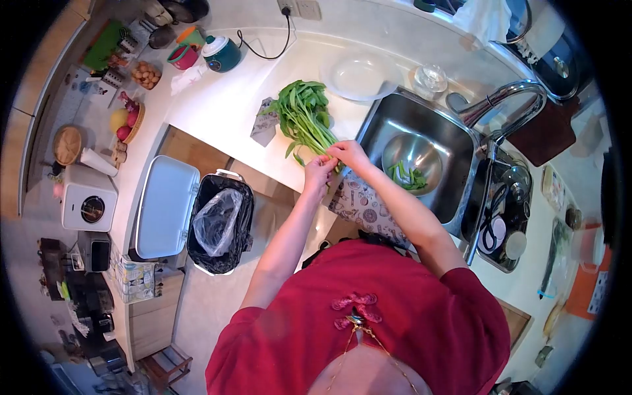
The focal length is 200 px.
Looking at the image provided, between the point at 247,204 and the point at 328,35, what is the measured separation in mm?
728

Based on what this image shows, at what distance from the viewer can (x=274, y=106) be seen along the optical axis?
0.570 metres

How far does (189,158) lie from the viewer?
3.459 feet

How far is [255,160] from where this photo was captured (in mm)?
618

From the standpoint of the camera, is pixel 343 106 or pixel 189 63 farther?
pixel 189 63

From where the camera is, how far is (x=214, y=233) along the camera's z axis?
0.851 m

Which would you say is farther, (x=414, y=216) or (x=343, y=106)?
(x=343, y=106)

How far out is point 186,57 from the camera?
71.0cm

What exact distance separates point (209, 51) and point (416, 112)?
0.887 metres

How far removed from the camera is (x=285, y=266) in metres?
0.390

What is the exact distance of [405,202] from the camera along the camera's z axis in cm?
36.6

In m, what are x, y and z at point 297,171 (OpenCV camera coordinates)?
(-0.035, -0.081, 0.603)

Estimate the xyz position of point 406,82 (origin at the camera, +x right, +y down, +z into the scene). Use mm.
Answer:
(339, -406, 560)

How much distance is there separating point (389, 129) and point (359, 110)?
22.8 cm

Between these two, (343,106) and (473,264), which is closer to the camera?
(473,264)

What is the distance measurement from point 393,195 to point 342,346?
0.983 feet

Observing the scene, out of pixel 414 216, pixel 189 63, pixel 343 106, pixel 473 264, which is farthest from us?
pixel 189 63

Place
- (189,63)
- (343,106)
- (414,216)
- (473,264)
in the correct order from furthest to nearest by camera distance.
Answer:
1. (189,63)
2. (343,106)
3. (473,264)
4. (414,216)

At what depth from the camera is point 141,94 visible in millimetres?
834

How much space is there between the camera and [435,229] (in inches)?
12.89

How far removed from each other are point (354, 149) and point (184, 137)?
3.189ft

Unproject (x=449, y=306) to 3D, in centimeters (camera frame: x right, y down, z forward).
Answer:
(15.3, 11.8, 15.6)

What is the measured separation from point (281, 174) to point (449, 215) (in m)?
0.547
